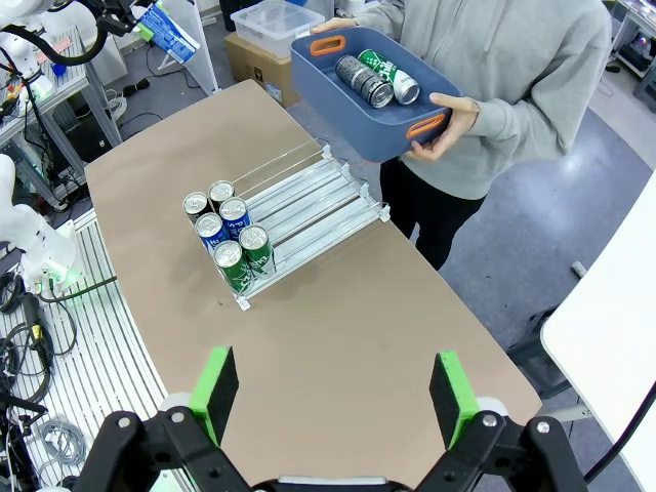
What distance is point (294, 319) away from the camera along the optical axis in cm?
71.7

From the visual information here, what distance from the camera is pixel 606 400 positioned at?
613 mm

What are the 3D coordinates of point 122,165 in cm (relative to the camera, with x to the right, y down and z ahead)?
(-57.6, -25.5, 91.1)

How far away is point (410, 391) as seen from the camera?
64.9cm

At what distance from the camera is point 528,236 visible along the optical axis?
5.992 feet

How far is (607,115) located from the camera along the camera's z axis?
2.37 m

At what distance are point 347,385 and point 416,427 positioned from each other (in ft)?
0.50

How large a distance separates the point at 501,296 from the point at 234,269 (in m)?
1.48

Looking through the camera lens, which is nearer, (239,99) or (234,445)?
(234,445)

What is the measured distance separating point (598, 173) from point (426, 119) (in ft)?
7.73

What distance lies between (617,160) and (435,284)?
2.56m

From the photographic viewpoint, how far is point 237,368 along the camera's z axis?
671 mm

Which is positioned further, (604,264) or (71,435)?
(604,264)

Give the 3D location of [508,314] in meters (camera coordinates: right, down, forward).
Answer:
(0.892, 0.285, 1.639)

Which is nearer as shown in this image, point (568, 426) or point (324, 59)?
point (324, 59)

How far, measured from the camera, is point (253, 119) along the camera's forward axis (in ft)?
3.20

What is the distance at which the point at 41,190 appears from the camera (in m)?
1.66

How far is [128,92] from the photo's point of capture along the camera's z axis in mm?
2393

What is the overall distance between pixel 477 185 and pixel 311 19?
1678 millimetres

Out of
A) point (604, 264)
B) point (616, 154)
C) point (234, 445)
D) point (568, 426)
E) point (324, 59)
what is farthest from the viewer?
point (616, 154)

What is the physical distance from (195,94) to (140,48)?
1.18m

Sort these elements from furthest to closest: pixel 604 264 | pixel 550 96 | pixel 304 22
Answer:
pixel 304 22, pixel 604 264, pixel 550 96

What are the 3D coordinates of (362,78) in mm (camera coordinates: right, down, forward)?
(65, -323, 616)
